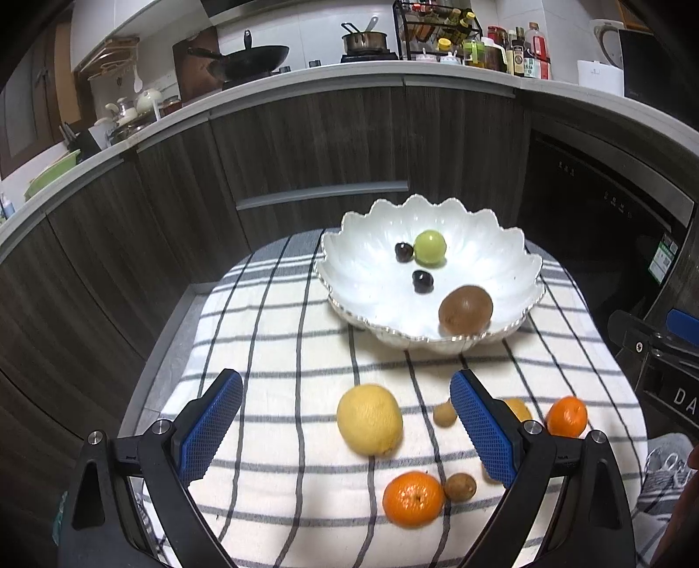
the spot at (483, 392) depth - 9 cm.
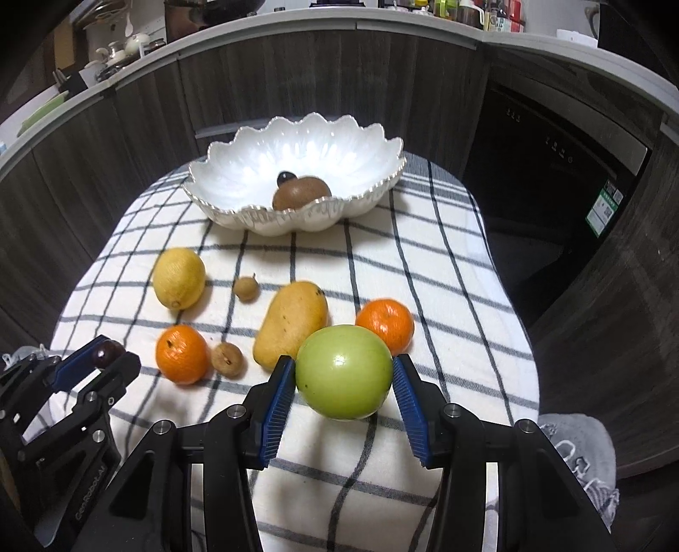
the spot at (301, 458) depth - 16 cm.
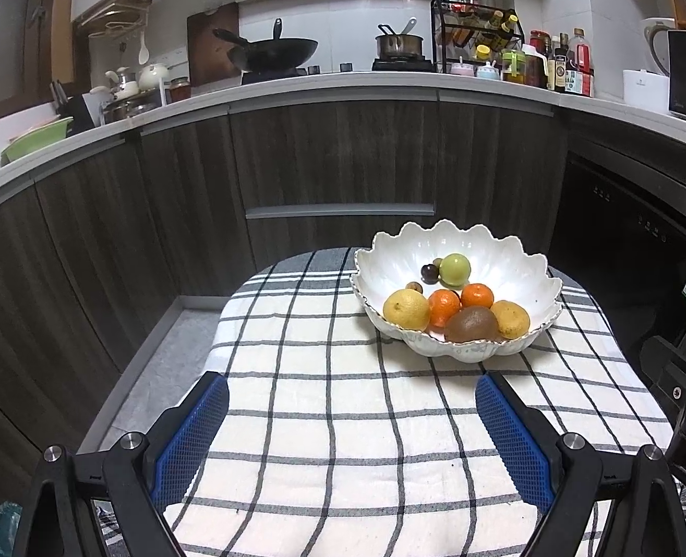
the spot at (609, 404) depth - 26 cm.
